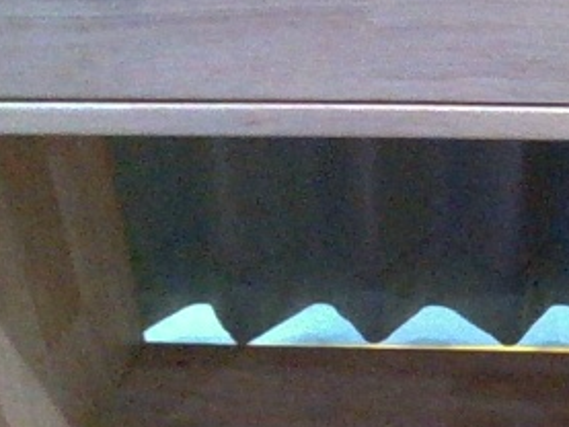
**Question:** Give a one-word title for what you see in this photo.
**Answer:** Shelf

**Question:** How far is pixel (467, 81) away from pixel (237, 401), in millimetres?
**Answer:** 489

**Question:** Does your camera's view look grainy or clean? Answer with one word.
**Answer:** Grainy

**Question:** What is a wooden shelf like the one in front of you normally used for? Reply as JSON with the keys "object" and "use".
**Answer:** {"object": "wooden shelf", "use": "storing or displaying things"}

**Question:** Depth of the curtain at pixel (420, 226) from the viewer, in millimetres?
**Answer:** 801

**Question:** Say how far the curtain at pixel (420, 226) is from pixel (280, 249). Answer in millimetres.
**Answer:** 142

